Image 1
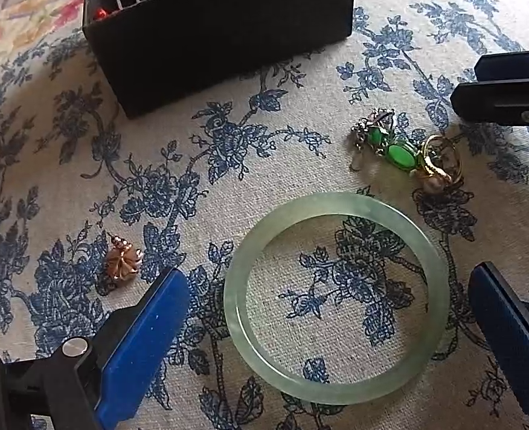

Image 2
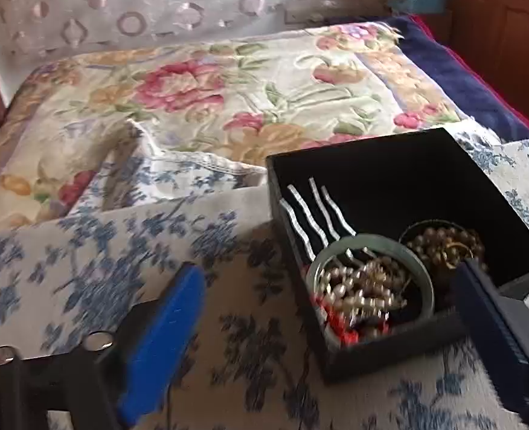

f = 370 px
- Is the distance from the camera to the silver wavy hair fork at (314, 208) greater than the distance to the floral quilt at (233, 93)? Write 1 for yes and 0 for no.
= 0
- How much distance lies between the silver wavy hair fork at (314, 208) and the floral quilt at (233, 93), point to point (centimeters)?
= 78.7
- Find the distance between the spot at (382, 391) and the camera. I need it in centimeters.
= 17.5
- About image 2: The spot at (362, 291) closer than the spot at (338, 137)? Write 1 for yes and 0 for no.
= 1
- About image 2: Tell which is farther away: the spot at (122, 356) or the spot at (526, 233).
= spot at (526, 233)
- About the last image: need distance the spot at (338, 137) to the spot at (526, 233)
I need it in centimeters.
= 63.3
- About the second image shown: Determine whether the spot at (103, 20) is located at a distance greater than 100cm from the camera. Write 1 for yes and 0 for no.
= 1
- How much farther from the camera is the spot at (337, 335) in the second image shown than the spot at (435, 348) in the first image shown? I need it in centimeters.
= 5.3
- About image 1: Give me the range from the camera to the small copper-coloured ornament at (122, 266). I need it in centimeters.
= 12.9
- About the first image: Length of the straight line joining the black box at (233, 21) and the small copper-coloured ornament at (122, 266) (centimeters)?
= 11.1
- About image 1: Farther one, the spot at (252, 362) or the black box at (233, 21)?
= black box at (233, 21)
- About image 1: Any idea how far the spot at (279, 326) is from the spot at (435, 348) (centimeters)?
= 5.0
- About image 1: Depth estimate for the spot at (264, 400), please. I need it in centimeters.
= 10.5
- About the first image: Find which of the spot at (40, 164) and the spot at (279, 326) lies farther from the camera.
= spot at (40, 164)
